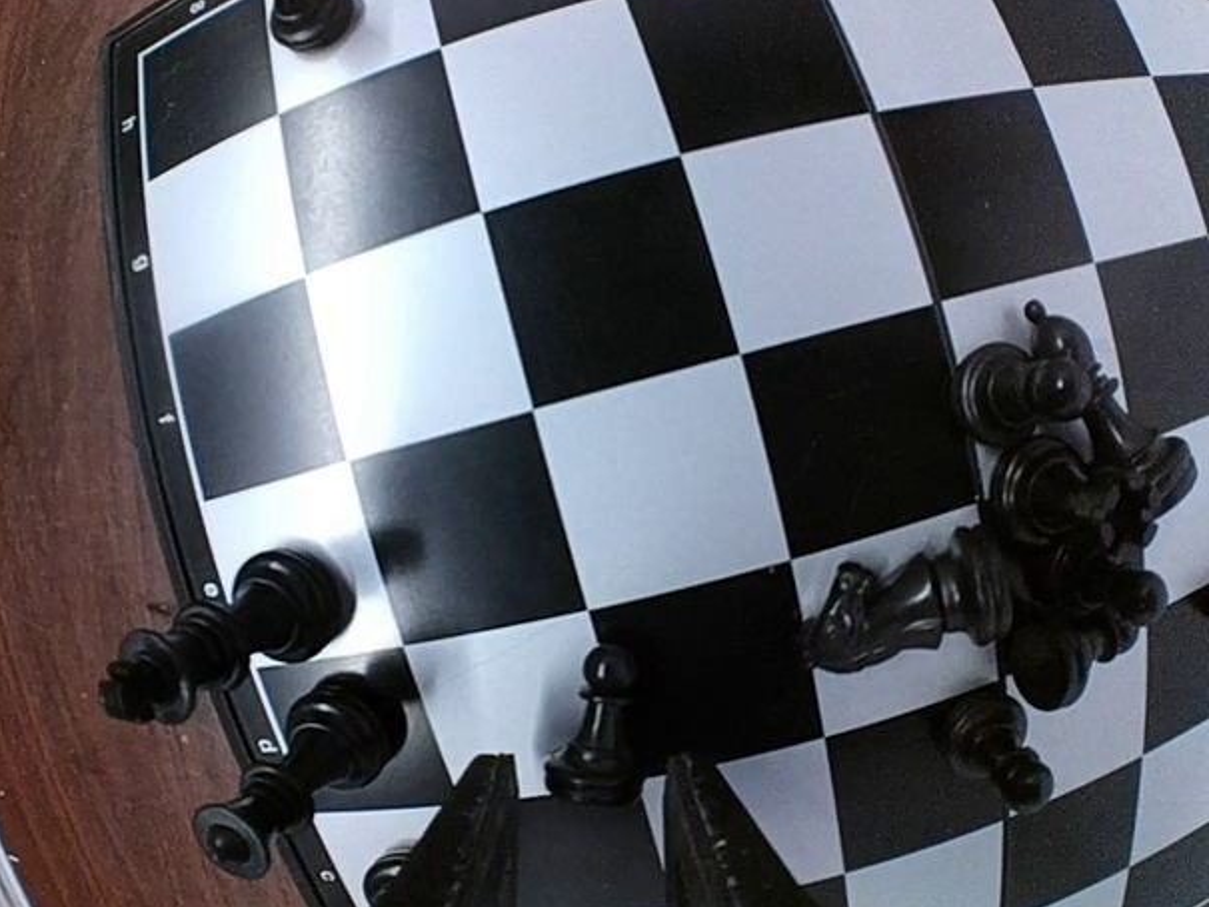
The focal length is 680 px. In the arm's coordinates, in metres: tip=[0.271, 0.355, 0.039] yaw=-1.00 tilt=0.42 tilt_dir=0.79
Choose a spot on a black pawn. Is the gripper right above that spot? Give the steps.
Black pawn: at (594, 770)
Where the gripper would land: (592, 779)
Error right in the picture ≈ 0.001 m
Error up in the picture ≈ 0.002 m
Picture right, in the arm's axes = (cos(yaw), sin(yaw)) = (cos(-1.00), sin(-1.00)) = (0.540, -0.841)
Picture up, in the arm's axes = (-sin(yaw), cos(yaw)) = (0.841, 0.540)
Move = error right × picture right + error up × picture up = 0.001 × (0.540, -0.841) + 0.002 × (0.841, 0.540) = (0.002, 0.000) m
Goal = tip + move = (0.271, 0.355) + (0.002, 0.000) = (0.273, 0.355) m
Length of the move = √(0.002² + 0.000²) = 0.002 m
Lined up (within 0.02 m)? 0.002 < 0.02, so yes
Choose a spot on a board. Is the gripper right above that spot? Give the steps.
Board: at (558, 300)
Where the gripper would land: (592, 779)
Error right in the picture ≈ -0.003 m
Error up in the picture ≈ 0.073 m
Picture right, in the arm's axes = (cos(yaw), sin(yaw)) = (cos(-1.00), sin(-1.00)) = (0.540, -0.841)
Picture up, in the arm's axes = (-sin(yaw), cos(yaw)) = (0.841, 0.540)
Move = error right × picture right + error up × picture up = -0.003 × (0.540, -0.841) + 0.073 × (0.841, 0.540) = (0.060, 0.042) m
Goal = tip + move = (0.271, 0.355) + (0.060, 0.042) = (0.331, 0.397) m
Length of the move = √(0.060² + 0.042²) = 0.073 m
Lined up (within 0.02 m)? 0.073 ≥ 0.02, so no
